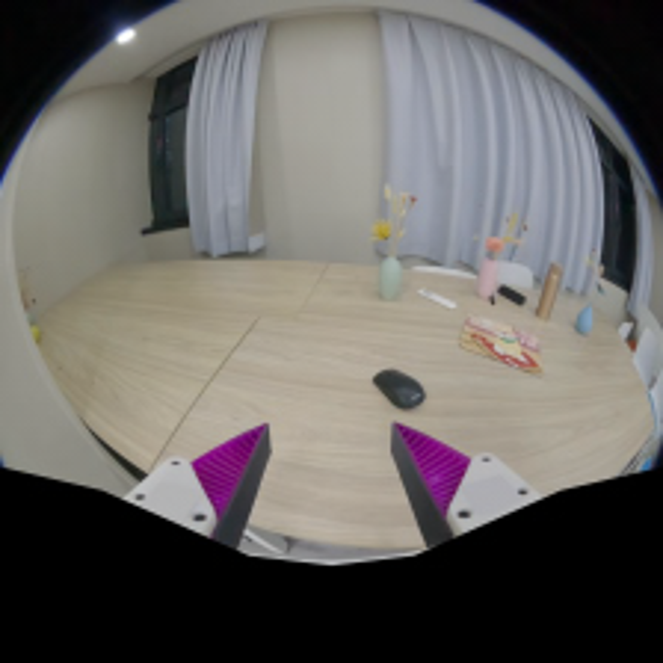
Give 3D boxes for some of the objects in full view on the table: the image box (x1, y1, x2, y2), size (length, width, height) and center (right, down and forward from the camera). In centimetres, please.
black computer mouse: [373, 370, 426, 408]; [9.8, 5.7, 3.1]; [12.2, 10.5, 45.4] cm

